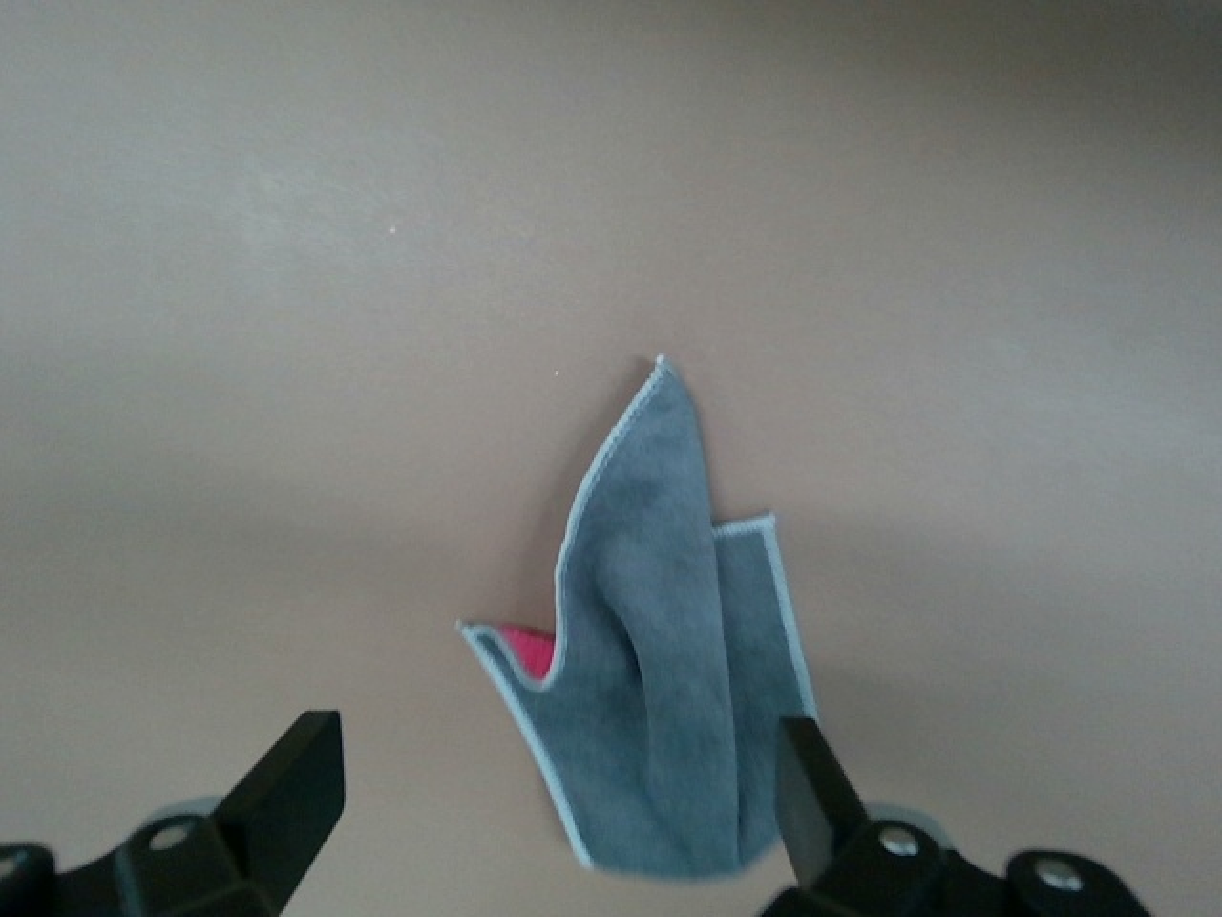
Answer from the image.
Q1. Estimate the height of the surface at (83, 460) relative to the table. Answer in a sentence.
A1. It's 0.0 centimetres up.

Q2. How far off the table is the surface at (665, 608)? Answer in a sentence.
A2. It's 3.3 centimetres up.

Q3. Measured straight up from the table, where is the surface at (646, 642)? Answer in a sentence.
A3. Its height is 3.4 centimetres.

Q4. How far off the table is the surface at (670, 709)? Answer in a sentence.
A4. Its height is 3.4 centimetres.

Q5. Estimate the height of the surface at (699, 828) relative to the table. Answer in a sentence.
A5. It's 2.3 centimetres up.

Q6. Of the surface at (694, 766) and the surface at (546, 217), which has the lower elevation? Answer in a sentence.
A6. It's the surface at (546, 217).

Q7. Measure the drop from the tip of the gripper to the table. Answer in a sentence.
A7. The tips are 20.7 centimetres up.

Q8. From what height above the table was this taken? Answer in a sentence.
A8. It's 36.2 centimetres up.

